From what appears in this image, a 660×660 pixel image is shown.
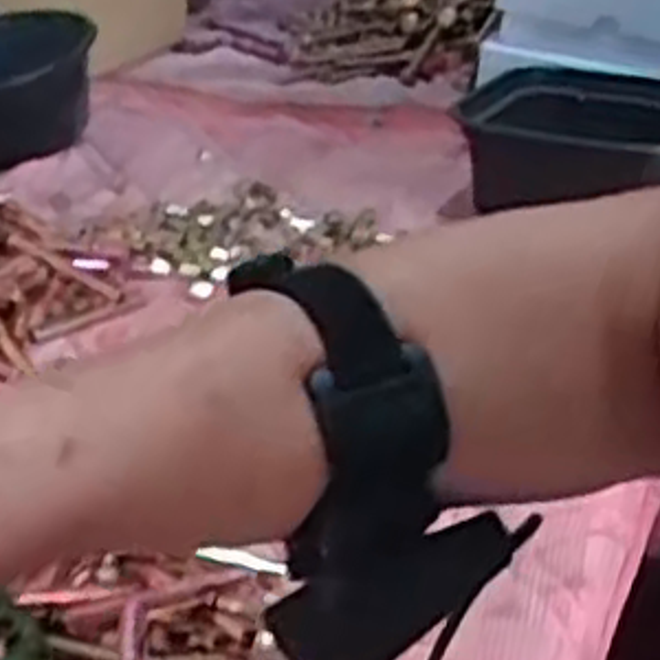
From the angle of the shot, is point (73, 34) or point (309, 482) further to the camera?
point (73, 34)

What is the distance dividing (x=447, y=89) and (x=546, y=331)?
84.6 cm

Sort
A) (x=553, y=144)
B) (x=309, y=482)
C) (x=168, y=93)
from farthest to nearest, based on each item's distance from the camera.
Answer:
(x=168, y=93) > (x=553, y=144) > (x=309, y=482)

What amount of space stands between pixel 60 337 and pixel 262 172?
292 mm

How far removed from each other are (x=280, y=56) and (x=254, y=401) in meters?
0.98

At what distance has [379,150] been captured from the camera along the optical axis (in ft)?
3.45

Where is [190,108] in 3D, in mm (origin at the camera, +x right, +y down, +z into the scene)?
(-121, -191, 1131)

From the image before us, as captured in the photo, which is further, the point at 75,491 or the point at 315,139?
the point at 315,139

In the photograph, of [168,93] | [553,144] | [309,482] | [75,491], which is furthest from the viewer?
[168,93]

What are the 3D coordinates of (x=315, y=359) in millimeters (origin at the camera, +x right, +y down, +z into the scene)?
(-4, 8, 338)

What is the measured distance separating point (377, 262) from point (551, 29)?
2.178 feet

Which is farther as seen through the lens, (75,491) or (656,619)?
(656,619)

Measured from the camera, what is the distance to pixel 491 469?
38.0cm

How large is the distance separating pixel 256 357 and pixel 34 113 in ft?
2.48

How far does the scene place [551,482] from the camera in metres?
0.39

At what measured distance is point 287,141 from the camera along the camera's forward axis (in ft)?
3.49

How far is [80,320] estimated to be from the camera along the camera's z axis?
789 mm

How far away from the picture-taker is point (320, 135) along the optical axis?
3.491ft

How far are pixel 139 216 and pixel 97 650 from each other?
44.5 centimetres

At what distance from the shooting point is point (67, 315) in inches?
31.46

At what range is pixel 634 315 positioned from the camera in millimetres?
376

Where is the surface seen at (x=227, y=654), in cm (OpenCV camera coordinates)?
(-4.3, 13.7, 55.2)

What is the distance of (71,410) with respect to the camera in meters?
0.30
